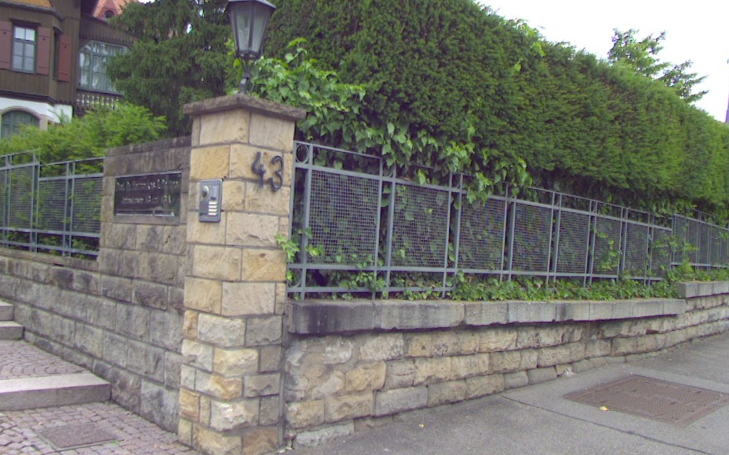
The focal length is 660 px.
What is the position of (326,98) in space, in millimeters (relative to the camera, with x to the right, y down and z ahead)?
(-268, -841, 4524)

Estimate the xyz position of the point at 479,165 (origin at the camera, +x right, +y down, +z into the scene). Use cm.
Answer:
(96, -51, 583)

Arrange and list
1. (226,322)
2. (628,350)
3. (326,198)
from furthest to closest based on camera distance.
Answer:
(628,350) → (326,198) → (226,322)

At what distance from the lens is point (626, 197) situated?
830cm

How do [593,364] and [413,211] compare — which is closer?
[413,211]

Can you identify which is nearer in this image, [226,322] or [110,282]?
[226,322]

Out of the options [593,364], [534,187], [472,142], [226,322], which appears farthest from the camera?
[593,364]

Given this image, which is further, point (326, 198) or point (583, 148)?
point (583, 148)

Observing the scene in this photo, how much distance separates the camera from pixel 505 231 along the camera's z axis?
6204 millimetres

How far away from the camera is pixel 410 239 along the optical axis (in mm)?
5314

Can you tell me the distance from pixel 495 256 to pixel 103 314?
3419mm

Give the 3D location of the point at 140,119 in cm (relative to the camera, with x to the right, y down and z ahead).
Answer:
(-198, -93, 566)

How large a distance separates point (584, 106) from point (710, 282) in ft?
15.4

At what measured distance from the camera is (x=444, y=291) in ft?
18.1

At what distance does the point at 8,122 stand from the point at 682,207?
89.9 feet

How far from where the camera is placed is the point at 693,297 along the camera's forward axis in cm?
972

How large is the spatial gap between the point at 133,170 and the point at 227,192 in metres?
1.33

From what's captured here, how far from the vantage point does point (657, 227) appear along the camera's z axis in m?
8.87

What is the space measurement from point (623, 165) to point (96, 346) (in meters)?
5.71

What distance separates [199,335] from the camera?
4.04 m

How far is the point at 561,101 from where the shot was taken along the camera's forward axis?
6.51m

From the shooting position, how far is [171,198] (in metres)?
4.42

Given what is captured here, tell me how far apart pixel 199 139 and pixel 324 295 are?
131cm
